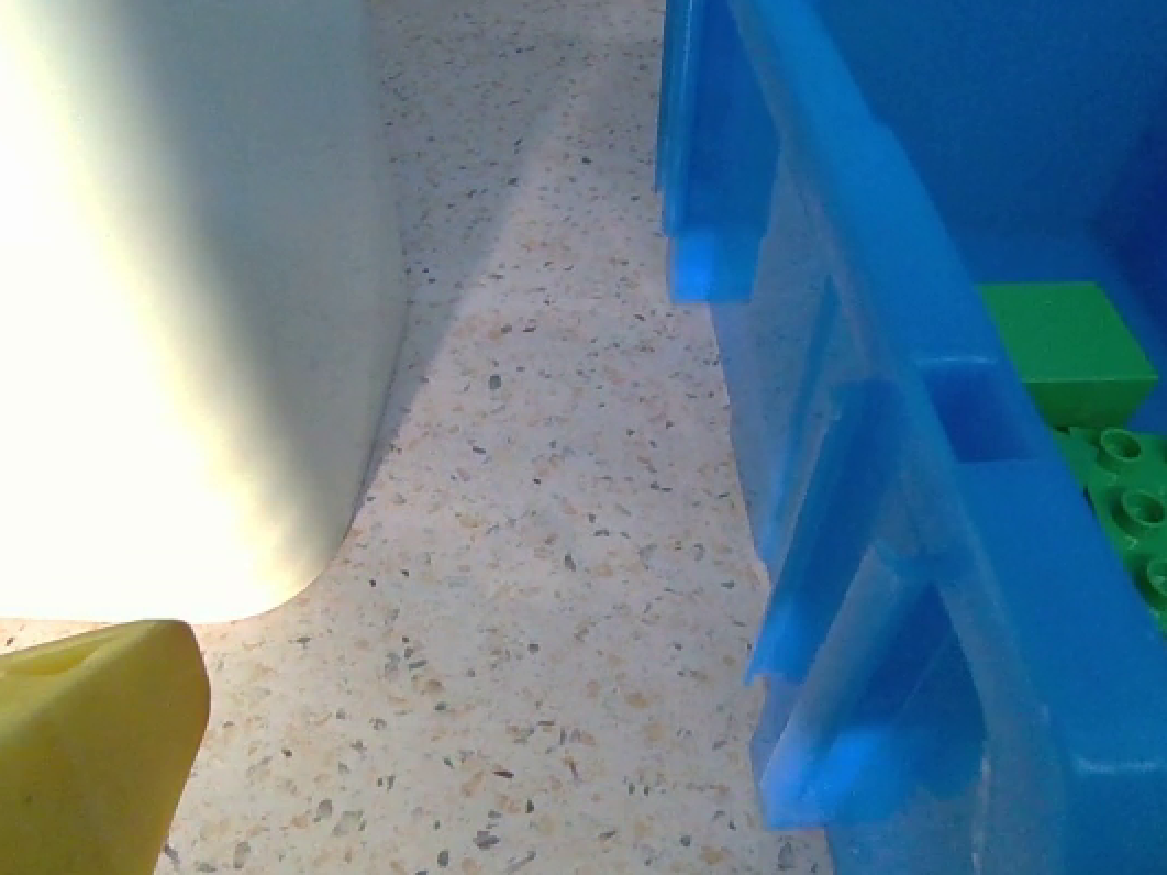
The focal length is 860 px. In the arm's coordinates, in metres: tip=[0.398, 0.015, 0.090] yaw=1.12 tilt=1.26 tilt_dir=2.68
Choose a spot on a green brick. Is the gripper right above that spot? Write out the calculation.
Green brick: pixel (1084, 370)
Where the gripper would land: (606, 873)
Error right in the image ≈ 0.103 m
Error up in the image ≈ 0.091 m
Image right, in the arm's axes = (cos(yaw), sin(yaw)) = (cos(1.12), sin(1.12)) = (0.436, 0.900)
Image up, in the arm's axes = (-sin(yaw), cos(yaw)) = (-0.900, 0.436)
Move = error right × image right + error up × image up = 0.103 × (0.436, 0.900) + 0.091 × (-0.900, 0.436) = (-0.037, 0.132) m
New position = tip + move = (0.398, 0.015) + (-0.037, 0.132) = (0.361, 0.147) m
Distance to move = √((-0.037)² + 0.132²) = 0.137 m
Lined up (within 0.02 m)? 0.137 ≥ 0.02, so no
